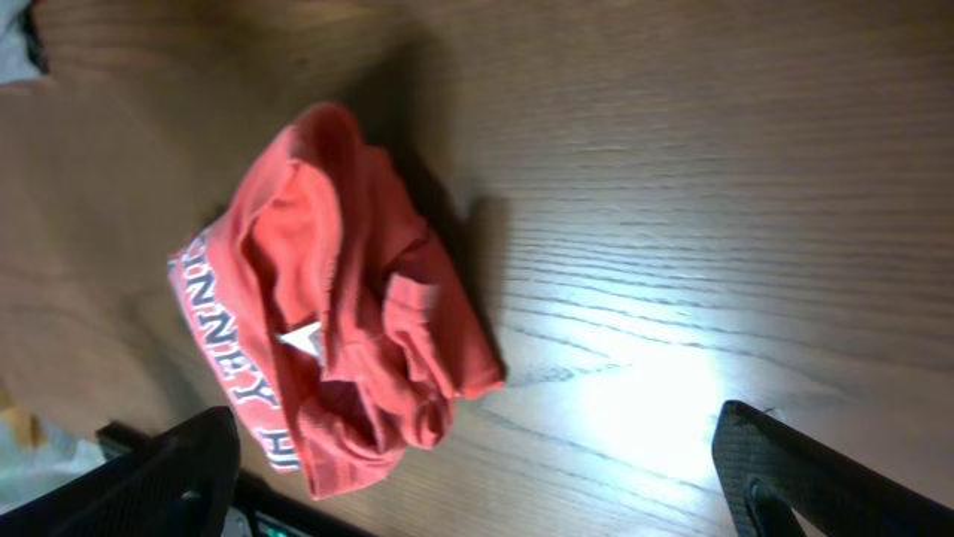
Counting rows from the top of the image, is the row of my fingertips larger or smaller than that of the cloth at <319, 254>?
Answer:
larger
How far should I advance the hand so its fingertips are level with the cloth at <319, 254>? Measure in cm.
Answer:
about 13.3 centimeters
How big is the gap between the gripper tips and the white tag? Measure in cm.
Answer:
about 18.5 centimeters
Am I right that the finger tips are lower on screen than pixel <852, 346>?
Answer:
yes
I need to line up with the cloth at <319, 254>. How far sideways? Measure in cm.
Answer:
left by 7.1 centimeters
